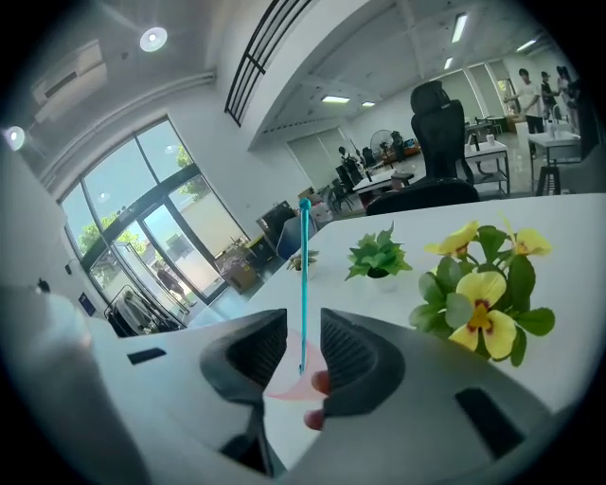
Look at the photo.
Along the viewing direction, how far away is pixel x=194, y=211? Report lengths in feet. No need to be exact. Use a full sentence.
Answer: Pixel x=194, y=211 appears at a camera distance of 8 feet.
Estimate the distance from the camera to pixel x=352, y=138. Report lengths in feet. No need to be exact. Use a full sentence.
Answer: The camera's distance to pixel x=352, y=138 comes out to 15 feet.
Camera-to-pixel x=200, y=321 range? Report lengths in feet. No need to be exact. Use a full sentence.
Answer: From where the picture was taken, pixel x=200, y=321 is about 7 feet away.
What's the depth of pixel x=338, y=288 in this frame? Report lengths in feet. No need to be exact. Use a full sentence.
Answer: Pixel x=338, y=288 lies at roughly 1 foot from the camera.
What's the as-the-crow-flies distance from pixel x=352, y=138 to pixel x=194, y=211? Report lengths in feet. No need to be exact. Use a full sentence.
Answer: The distance from pixel x=352, y=138 to pixel x=194, y=211 is 18 feet.
Give an estimate of the distance between pixel x=326, y=215 and pixel x=240, y=194. Report lengths in feet. No need to be exact. Use a full sentence.
Answer: From pixel x=326, y=215 to pixel x=240, y=194 it is 6 feet.
